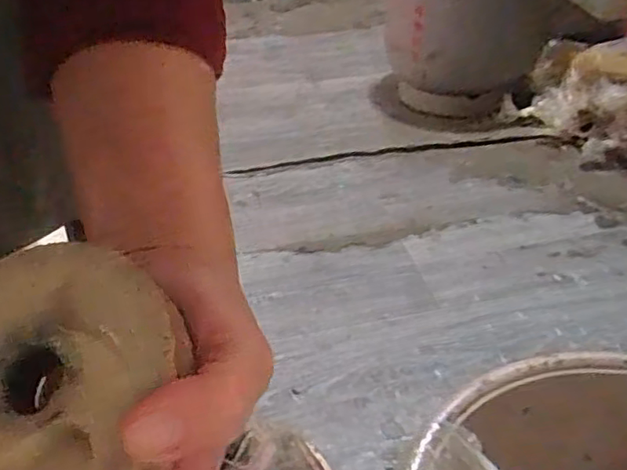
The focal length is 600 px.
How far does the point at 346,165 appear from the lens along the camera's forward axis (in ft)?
3.977

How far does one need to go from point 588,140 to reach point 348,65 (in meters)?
0.760

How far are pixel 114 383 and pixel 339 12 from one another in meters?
1.956

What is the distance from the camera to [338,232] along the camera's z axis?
104.2 cm

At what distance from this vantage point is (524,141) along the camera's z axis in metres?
1.207

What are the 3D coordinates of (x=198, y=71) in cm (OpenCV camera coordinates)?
(-5.8, -8.1, 29.4)

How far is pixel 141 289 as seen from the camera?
0.584 ft

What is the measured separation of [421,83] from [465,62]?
8.6 cm

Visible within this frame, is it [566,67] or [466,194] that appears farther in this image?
[566,67]

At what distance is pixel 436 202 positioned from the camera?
3.478 ft

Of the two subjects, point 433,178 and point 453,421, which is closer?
point 453,421

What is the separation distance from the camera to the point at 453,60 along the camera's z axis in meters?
1.202

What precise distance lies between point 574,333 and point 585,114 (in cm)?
53.5

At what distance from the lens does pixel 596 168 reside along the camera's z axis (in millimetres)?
1086

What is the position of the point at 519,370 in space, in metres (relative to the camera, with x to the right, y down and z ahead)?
(0.131, 0.089, 0.413)

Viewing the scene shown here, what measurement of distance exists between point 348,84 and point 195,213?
1.518 m

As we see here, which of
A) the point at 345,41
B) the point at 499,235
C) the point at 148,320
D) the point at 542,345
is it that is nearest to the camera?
the point at 148,320

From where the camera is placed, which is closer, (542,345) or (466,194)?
(542,345)

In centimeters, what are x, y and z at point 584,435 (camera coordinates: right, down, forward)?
(19.7, 15.0, 47.6)

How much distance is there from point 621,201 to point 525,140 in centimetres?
21.4

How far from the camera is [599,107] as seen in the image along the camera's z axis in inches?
45.96

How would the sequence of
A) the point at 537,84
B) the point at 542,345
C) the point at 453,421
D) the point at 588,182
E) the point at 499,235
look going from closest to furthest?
the point at 453,421 → the point at 542,345 → the point at 499,235 → the point at 588,182 → the point at 537,84

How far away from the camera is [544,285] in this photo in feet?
2.936
